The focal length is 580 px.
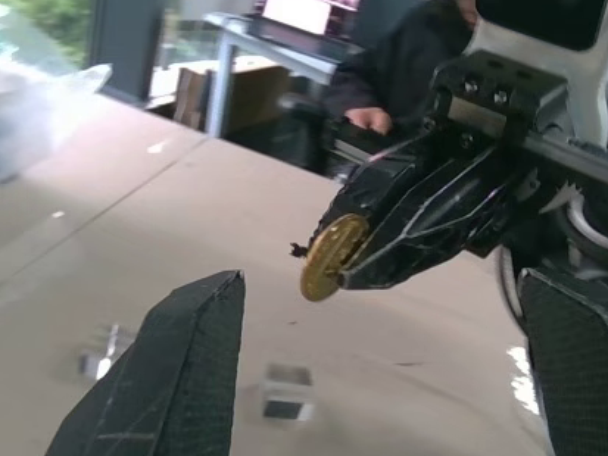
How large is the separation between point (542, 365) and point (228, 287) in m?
0.053

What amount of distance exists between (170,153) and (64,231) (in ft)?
0.711

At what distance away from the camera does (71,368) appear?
1.104ft

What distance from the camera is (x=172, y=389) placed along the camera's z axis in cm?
6.5

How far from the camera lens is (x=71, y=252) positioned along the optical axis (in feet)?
1.448

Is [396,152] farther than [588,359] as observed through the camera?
Yes

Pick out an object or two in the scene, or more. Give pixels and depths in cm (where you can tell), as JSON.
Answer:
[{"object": "coin", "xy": [333, 258], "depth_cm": 14.6}, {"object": "person", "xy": [426, 33]}]

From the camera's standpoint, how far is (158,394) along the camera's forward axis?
64 millimetres

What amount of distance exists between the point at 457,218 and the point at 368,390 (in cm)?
24.7

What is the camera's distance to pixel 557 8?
17.2 cm

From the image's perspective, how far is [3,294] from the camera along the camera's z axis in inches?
14.85

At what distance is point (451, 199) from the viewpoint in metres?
0.169

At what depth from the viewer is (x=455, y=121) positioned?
19.2 centimetres

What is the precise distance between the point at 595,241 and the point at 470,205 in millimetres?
113

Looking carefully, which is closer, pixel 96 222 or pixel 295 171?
pixel 96 222

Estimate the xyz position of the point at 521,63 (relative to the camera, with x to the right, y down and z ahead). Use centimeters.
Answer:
(7.4, -5.6, 19.4)

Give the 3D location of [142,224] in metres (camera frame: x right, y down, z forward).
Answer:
(-0.138, -0.003, 0.504)

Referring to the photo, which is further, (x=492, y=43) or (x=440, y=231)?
(x=492, y=43)
